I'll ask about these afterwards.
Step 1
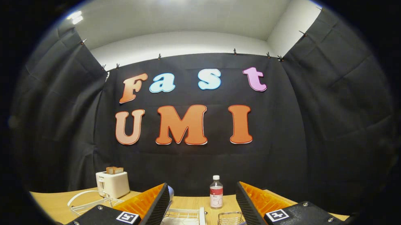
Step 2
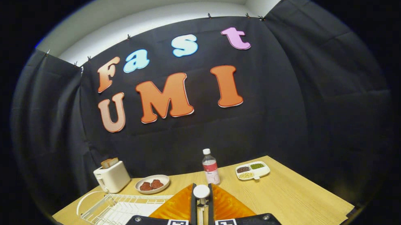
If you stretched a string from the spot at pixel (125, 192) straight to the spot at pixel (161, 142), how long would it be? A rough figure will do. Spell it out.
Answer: forty-four centimetres
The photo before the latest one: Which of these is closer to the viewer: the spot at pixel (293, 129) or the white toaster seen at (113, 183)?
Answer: the white toaster seen at (113, 183)
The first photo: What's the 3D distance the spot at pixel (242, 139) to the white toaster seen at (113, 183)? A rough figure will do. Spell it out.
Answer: eighty-five centimetres
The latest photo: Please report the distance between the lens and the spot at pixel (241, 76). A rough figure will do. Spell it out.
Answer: eighty-three centimetres
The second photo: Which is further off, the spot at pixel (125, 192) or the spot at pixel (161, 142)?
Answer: the spot at pixel (161, 142)
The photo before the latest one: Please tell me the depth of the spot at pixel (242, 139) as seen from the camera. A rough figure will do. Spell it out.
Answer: eighty-five centimetres
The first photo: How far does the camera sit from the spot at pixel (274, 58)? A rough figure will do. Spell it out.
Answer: one hundred seventeen centimetres
